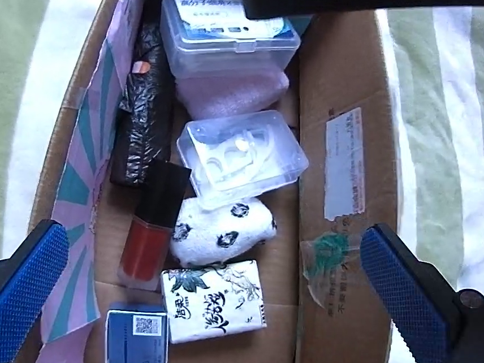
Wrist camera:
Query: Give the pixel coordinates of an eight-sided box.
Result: Not in frame.
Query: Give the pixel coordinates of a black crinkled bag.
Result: (145, 113)
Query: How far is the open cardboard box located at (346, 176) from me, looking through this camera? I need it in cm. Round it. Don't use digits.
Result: Twenty-one centimetres.
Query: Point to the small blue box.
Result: (138, 337)
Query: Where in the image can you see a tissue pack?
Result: (213, 303)
